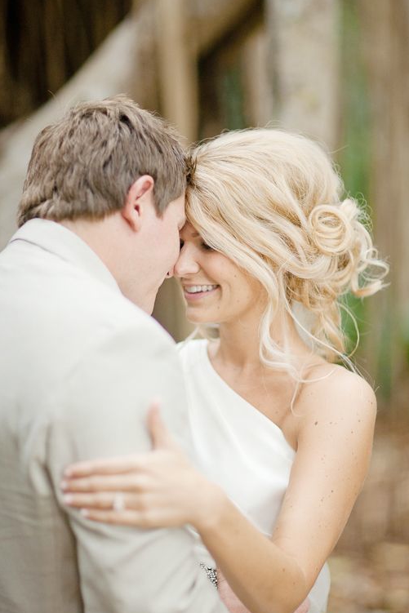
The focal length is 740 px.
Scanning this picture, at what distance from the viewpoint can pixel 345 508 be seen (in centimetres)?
177

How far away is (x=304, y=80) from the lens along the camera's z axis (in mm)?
3691

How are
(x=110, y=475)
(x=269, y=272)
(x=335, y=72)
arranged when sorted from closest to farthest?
(x=110, y=475), (x=269, y=272), (x=335, y=72)

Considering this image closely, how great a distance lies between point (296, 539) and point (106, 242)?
2.57 feet

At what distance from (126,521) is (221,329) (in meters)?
1.20

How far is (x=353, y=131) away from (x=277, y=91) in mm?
4152

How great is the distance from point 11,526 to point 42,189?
0.65 meters

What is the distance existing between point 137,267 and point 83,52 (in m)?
2.93

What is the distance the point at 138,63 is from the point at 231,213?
1832 millimetres

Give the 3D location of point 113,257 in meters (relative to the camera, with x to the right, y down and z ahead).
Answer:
(-0.18, -0.10, 1.51)

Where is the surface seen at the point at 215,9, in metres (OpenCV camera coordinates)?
(0.06, -1.56, 3.91)

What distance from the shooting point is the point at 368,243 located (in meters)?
2.37

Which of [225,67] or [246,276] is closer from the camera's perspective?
[246,276]

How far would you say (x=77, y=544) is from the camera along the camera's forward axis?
128 cm

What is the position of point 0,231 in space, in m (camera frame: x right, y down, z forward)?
(-0.93, -0.34, 3.42)

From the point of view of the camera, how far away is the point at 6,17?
392cm

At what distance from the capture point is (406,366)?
5.93 meters

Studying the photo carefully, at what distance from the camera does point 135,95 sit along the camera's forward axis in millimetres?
3656

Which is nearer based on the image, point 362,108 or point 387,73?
point 387,73

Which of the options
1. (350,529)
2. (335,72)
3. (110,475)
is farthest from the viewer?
(350,529)

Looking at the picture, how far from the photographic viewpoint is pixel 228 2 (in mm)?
3949

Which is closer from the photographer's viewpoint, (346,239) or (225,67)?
(346,239)

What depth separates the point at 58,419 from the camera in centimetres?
118
